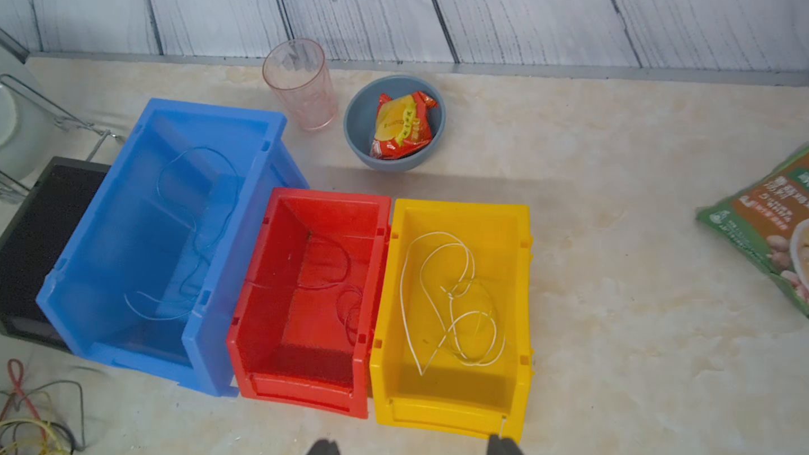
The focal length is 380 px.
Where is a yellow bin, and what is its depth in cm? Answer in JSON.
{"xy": [443, 415], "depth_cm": 30.9}
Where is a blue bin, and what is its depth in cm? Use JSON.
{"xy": [138, 355], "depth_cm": 34.3}
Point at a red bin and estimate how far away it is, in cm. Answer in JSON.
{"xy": [302, 391], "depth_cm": 32.8}
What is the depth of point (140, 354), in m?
0.344
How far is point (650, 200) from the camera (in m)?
0.399
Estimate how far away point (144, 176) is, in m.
0.372
